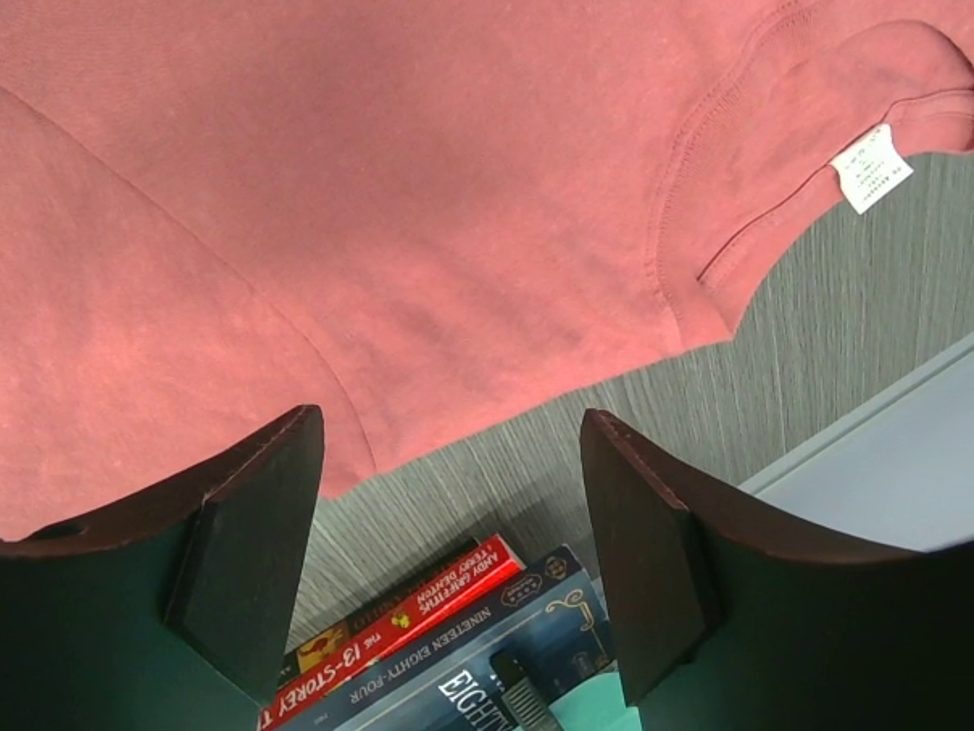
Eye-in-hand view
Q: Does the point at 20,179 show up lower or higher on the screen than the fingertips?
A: Higher.
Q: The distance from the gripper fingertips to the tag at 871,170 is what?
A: 22.2 centimetres.
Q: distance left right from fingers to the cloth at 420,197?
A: 1.0 centimetres left.
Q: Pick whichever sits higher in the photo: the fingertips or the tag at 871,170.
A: The tag at 871,170.
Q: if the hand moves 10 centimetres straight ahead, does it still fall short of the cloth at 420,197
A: No.
